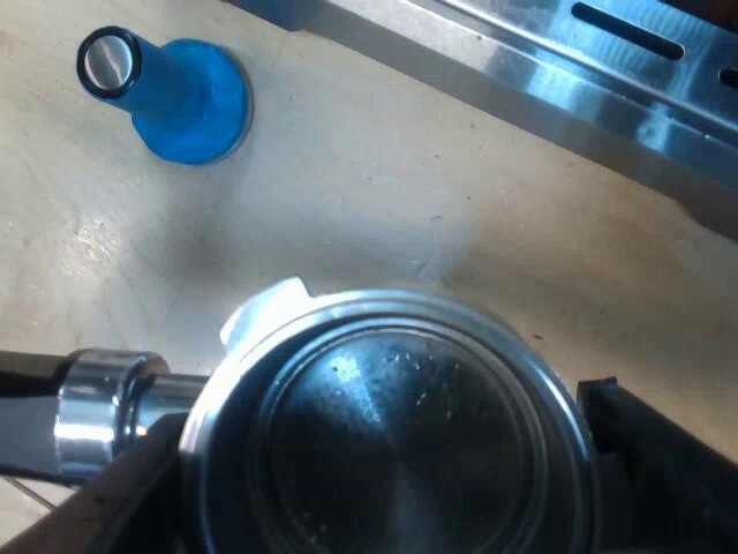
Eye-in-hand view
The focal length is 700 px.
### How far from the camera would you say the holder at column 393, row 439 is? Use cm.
10.7

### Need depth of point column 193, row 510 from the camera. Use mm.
96

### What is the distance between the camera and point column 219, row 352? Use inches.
11.9

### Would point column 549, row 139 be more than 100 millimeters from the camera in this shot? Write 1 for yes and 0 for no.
1

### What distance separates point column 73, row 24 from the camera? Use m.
0.310

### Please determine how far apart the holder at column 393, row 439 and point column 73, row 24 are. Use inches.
11.0

